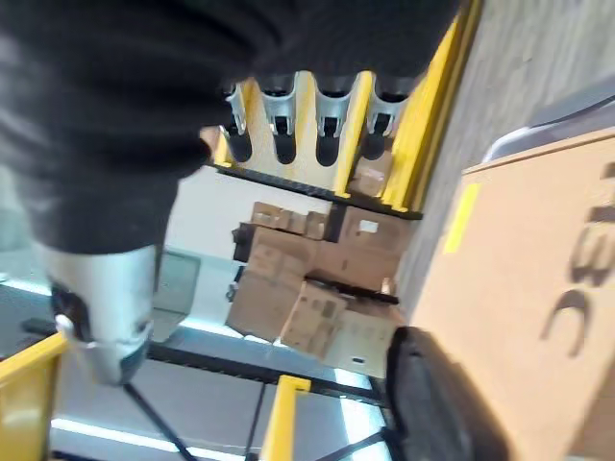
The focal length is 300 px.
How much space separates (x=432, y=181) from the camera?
166.8 cm

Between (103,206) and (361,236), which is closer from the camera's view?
(103,206)

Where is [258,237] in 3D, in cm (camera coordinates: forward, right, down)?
(155.6, -17.5, -4.0)

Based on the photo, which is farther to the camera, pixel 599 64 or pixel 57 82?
pixel 599 64

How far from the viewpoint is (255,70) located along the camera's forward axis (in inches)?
2.63

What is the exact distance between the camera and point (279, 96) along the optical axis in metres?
0.115

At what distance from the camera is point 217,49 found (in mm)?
54

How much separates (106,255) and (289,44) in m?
0.067

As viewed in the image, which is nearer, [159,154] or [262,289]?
[159,154]

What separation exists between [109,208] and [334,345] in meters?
1.511

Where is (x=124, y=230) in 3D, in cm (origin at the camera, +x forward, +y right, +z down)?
(7.4, -4.1, -0.4)

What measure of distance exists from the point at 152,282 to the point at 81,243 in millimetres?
40

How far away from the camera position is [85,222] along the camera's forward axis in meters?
0.069

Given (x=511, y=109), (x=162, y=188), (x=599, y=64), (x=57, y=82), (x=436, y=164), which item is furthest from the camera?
(x=436, y=164)

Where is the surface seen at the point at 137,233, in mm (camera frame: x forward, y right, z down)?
(77, -39, -3)

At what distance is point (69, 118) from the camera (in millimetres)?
51

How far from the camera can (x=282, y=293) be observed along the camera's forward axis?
4.866ft

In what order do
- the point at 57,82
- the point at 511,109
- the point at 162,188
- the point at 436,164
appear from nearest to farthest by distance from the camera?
the point at 57,82 < the point at 162,188 < the point at 511,109 < the point at 436,164

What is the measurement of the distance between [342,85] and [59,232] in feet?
0.287

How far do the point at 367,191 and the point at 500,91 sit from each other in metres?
0.684

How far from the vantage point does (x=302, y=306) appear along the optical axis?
4.748 feet

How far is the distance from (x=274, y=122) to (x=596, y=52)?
1.218 metres

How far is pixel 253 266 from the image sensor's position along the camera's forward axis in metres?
1.490
